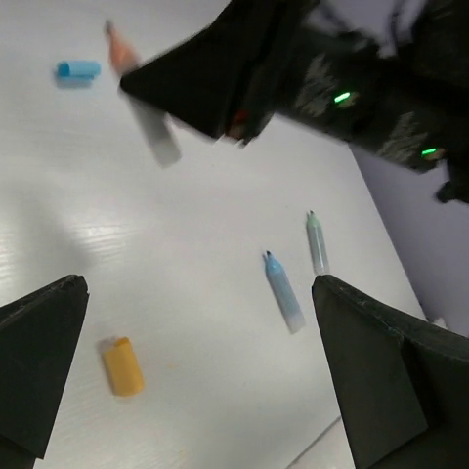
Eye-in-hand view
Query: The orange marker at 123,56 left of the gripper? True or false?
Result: True.
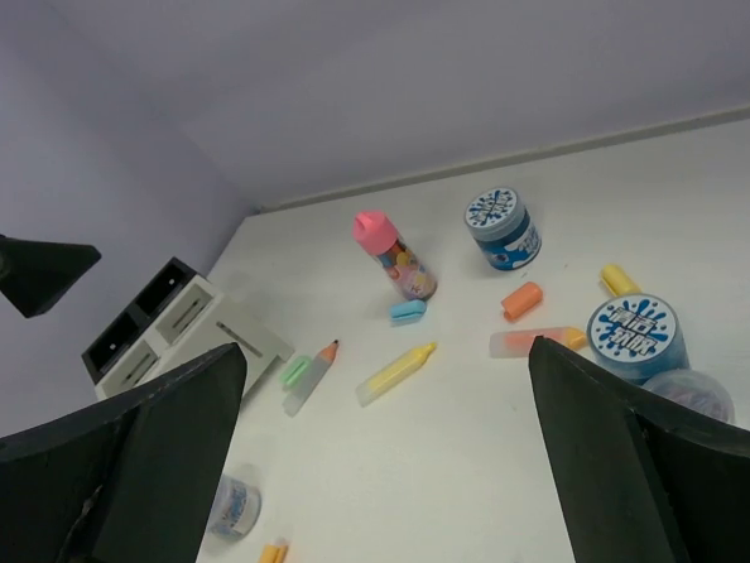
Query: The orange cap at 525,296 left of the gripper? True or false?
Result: False.
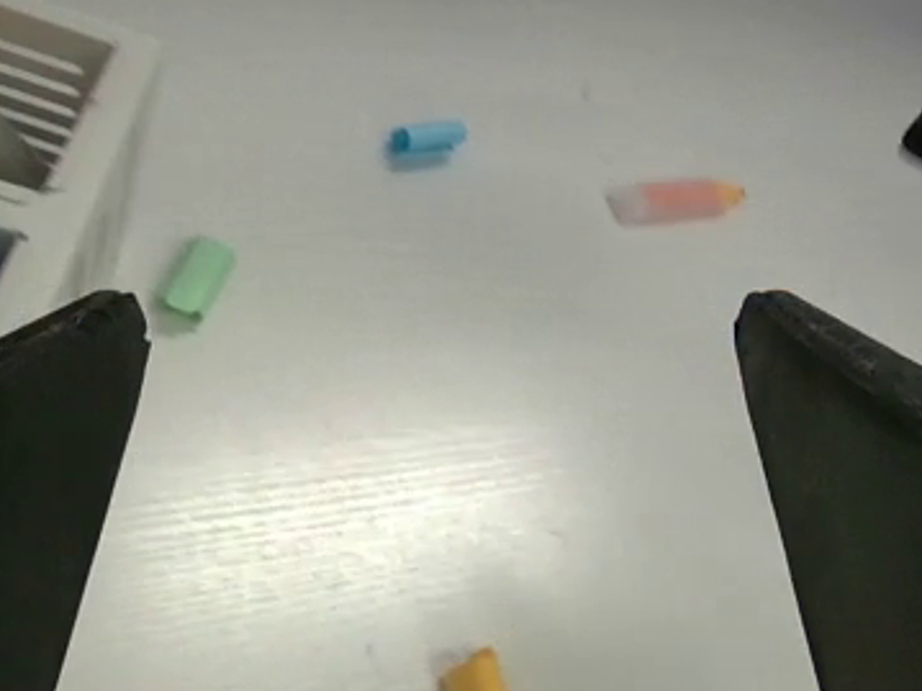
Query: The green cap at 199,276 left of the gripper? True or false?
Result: True.
